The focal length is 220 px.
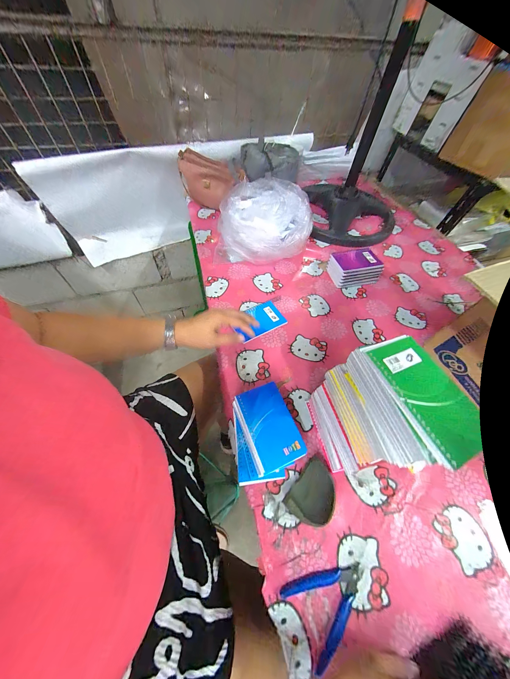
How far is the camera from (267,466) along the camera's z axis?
0.353 m

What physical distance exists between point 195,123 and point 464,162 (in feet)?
3.366

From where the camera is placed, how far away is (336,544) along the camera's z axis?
34.1 centimetres

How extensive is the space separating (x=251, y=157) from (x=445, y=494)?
94.6 cm

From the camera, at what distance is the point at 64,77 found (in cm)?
59.9

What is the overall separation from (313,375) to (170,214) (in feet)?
2.922

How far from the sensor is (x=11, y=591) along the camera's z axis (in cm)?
12.3

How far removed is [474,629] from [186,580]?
0.396 meters

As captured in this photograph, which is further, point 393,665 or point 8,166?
point 8,166

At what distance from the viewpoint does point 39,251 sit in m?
0.857

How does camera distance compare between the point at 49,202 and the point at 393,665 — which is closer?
the point at 393,665

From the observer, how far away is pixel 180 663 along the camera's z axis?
0.937 feet

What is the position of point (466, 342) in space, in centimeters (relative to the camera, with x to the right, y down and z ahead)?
(43.5, 0.6, 45.0)

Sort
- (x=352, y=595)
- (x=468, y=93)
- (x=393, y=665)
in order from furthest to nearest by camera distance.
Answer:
(x=468, y=93) > (x=352, y=595) > (x=393, y=665)

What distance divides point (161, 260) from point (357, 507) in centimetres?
116.1

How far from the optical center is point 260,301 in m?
0.603

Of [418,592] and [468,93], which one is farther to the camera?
[468,93]

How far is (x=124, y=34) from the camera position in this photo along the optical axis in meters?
0.546

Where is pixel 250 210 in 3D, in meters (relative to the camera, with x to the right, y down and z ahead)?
(-0.014, -0.406, 0.687)

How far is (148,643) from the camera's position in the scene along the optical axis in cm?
27.0

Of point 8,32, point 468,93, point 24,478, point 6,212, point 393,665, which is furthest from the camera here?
point 6,212

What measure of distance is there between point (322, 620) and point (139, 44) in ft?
4.098

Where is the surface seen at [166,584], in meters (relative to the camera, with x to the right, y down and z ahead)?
(-0.123, 0.341, 0.304)
